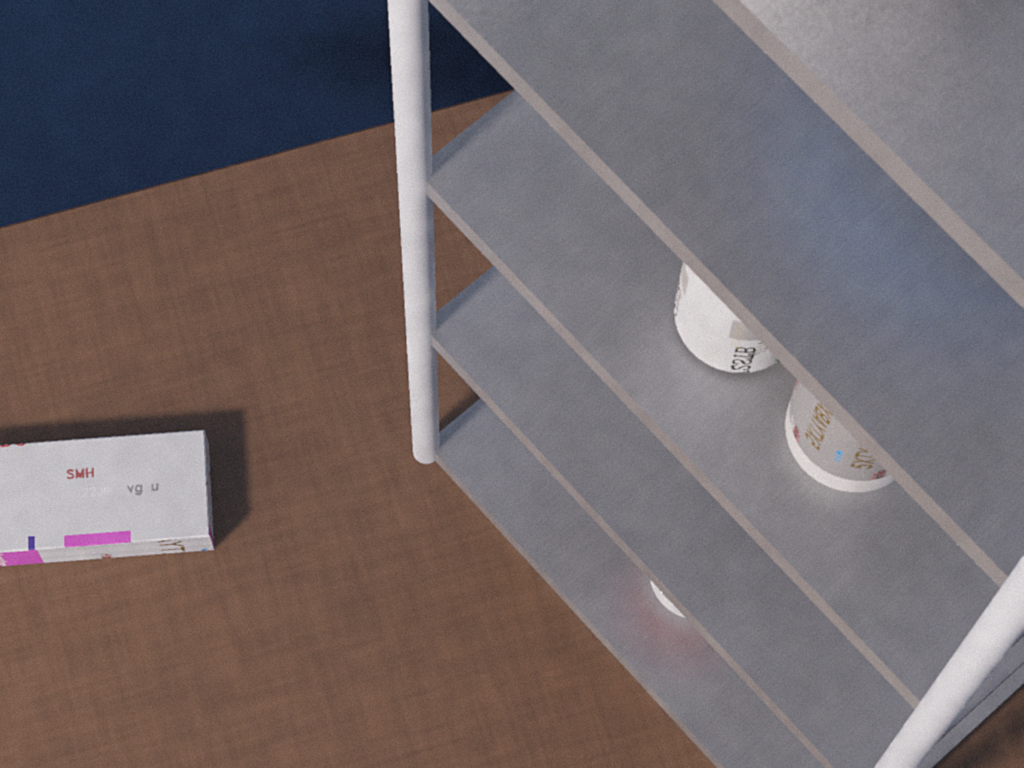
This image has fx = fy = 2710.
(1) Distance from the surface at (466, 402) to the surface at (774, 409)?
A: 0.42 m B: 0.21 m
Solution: A
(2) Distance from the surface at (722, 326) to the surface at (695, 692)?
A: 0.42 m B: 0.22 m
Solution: A
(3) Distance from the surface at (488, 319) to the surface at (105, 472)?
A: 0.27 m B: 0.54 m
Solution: A
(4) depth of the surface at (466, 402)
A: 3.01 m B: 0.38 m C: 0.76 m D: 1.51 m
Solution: D
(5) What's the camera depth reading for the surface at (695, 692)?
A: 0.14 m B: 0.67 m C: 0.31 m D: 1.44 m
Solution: D
